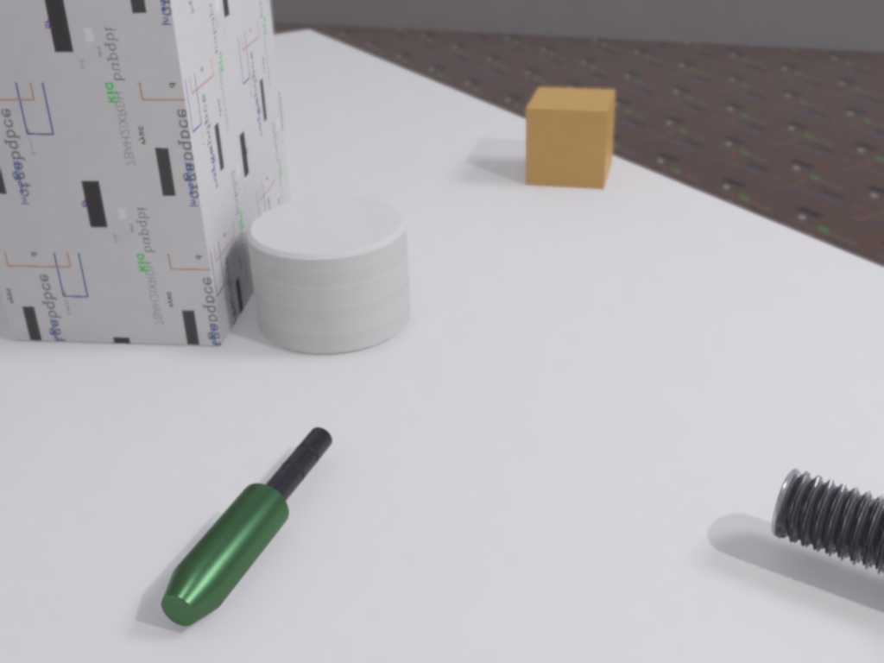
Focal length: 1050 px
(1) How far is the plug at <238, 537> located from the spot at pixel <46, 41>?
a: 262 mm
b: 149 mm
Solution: b: 149 mm
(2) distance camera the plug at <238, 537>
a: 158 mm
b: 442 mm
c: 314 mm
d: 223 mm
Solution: d: 223 mm
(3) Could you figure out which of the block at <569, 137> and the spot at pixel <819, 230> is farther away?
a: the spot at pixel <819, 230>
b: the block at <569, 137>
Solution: a: the spot at pixel <819, 230>
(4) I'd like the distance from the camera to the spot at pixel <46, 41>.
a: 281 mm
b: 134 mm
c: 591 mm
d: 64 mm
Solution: a: 281 mm
